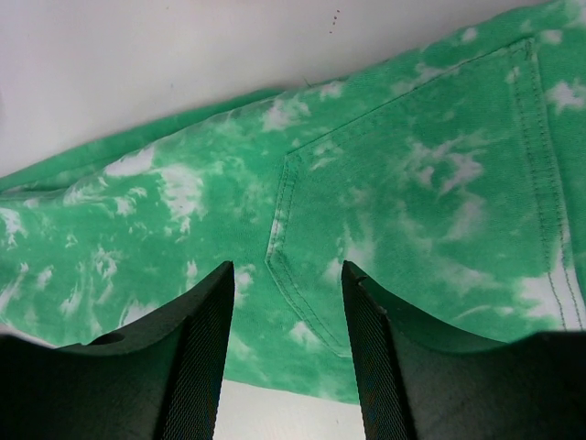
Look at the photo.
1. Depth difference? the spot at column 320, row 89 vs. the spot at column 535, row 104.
Estimated 3.2 centimetres.
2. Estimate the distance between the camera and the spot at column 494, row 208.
Depth: 17.2 centimetres.
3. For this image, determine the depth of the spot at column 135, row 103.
About 30.5 centimetres from the camera.
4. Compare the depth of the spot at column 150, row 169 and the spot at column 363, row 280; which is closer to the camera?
The spot at column 363, row 280 is in front.
